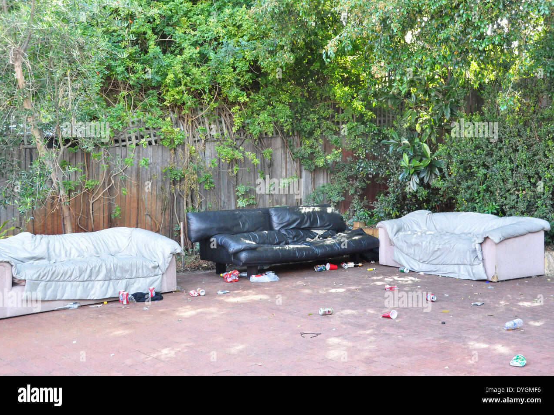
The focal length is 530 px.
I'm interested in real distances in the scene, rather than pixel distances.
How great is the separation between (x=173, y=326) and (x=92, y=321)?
35.0 inches

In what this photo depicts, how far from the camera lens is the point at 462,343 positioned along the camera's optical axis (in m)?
4.40

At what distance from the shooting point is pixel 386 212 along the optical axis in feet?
33.5

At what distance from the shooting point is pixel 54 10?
6.51m

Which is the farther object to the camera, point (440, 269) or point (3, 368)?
point (440, 269)

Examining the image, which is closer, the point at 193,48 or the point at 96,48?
the point at 96,48

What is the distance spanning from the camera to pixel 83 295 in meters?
5.94

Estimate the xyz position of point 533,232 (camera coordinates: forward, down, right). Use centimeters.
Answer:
(724, 34, 353)

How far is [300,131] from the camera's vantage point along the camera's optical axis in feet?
34.3

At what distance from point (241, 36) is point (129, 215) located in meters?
3.70

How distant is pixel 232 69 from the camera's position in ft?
31.1

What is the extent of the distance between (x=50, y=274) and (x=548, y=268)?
6.56 meters

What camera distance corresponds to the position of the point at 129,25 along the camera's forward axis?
876 centimetres

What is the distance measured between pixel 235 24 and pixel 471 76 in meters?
4.37

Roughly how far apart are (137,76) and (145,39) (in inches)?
35.1

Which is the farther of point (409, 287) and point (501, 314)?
point (409, 287)

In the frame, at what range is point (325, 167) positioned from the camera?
421 inches

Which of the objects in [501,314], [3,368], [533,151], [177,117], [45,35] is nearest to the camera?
[3,368]

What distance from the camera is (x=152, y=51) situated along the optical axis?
861 cm

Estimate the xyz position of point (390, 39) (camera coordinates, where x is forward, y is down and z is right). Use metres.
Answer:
(7.47, -2.38, 1.61)

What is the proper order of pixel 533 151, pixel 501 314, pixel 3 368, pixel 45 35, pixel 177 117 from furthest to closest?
1. pixel 177 117
2. pixel 533 151
3. pixel 45 35
4. pixel 501 314
5. pixel 3 368

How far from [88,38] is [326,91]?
4.82 metres
